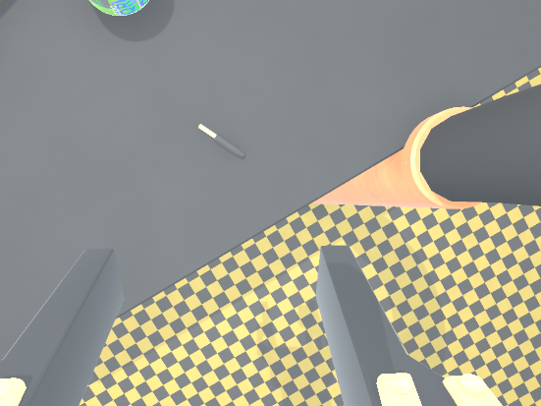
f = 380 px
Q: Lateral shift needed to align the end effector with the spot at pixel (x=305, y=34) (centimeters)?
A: Estimate: 7 cm right.
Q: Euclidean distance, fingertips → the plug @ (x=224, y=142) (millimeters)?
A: It measures 230 mm.
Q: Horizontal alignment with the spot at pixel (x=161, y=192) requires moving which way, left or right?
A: Left, I think.
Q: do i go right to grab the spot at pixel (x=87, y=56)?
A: No
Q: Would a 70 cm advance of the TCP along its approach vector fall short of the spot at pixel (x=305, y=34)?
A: No
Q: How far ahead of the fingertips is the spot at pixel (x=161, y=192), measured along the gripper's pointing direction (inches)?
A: 9 in.
